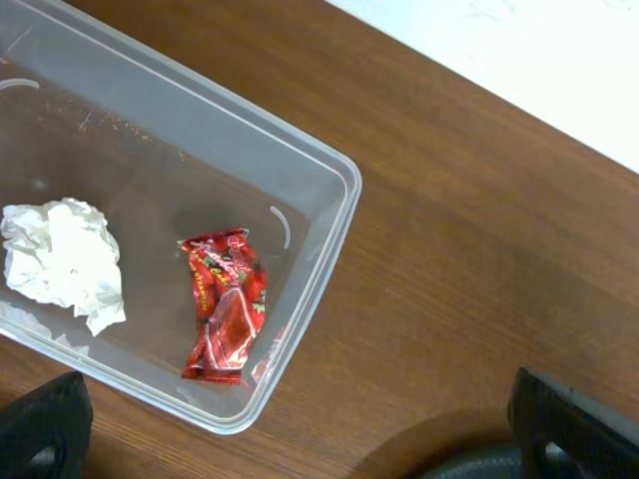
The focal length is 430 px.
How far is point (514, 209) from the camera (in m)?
0.426
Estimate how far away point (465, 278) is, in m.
0.396
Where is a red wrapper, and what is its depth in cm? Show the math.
Position in the image: (229, 274)
Edges: (223, 232), (224, 382)
Size in the image = sqrt((224 - 223)^2 + (382 - 232)^2) = 150 px
Actual size: about 10.9 cm
Distance from the camera = focal length * actual size / size in the image = 430 * 10.9 / 150 = 31.2 cm
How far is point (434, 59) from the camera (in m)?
0.450
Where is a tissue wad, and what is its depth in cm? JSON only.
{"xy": [60, 245], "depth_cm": 28.2}
